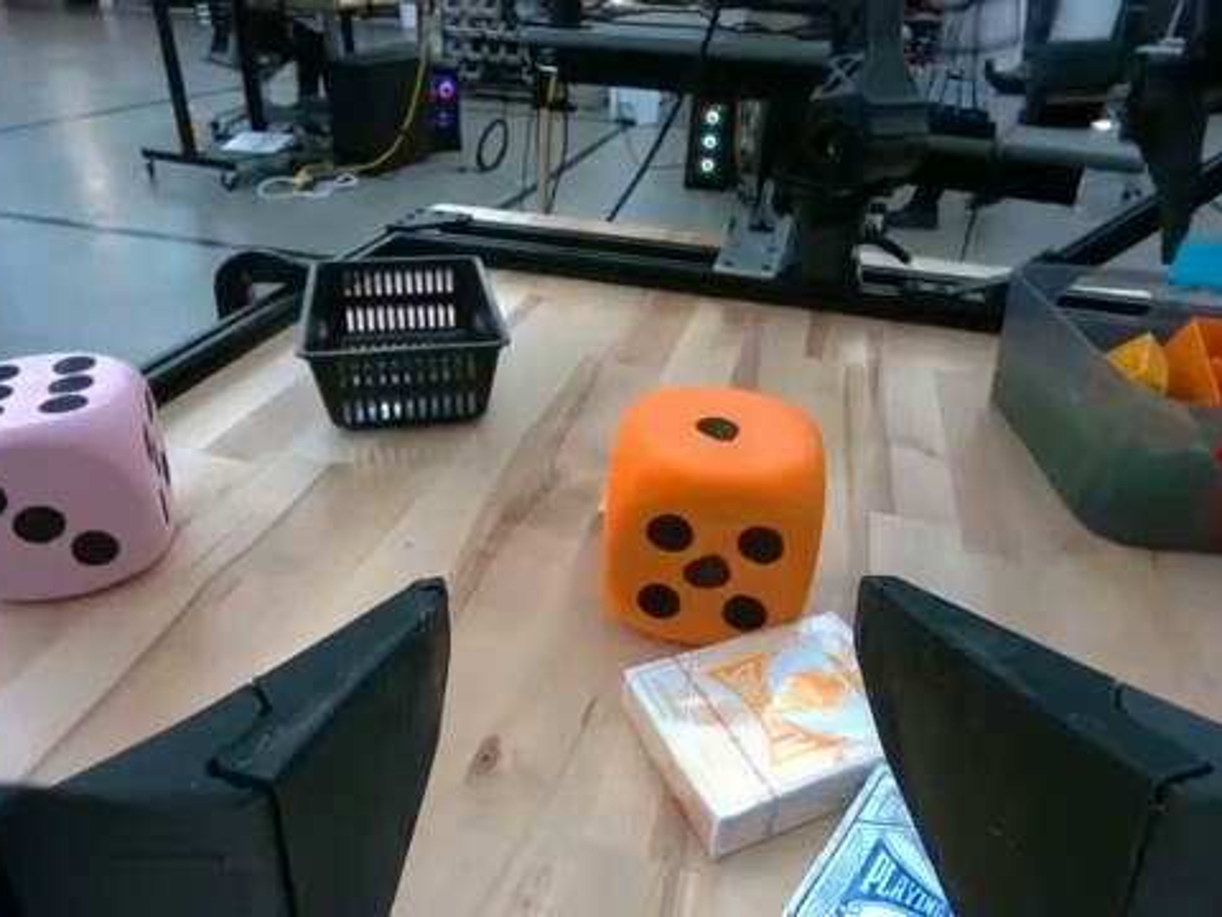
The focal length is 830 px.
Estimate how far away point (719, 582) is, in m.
0.31
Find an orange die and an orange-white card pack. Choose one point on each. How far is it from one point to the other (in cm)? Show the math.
Orange die: at (711, 510), depth ≈ 29.4 cm
Orange-white card pack: at (765, 734), depth ≈ 27.1 cm
Gap in the image plane ≈ 7.4 cm
Depth gap = 29.4 − 27.1 = 2.3 cm
Distance = √(gap in the image plane² + depth gap²) = √(7.4² + 2.3²) = 7.7 cm
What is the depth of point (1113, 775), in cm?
6.2
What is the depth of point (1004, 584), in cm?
37.0
